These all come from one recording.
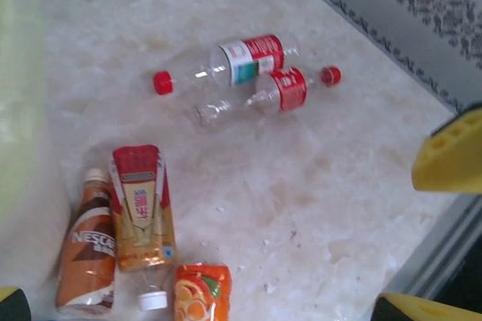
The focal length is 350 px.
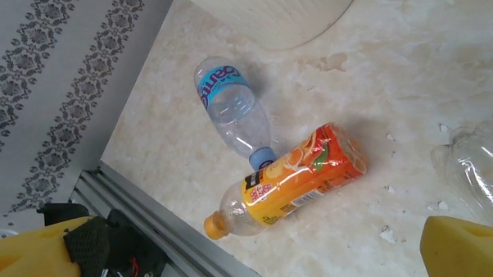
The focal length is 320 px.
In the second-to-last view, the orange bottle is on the left.
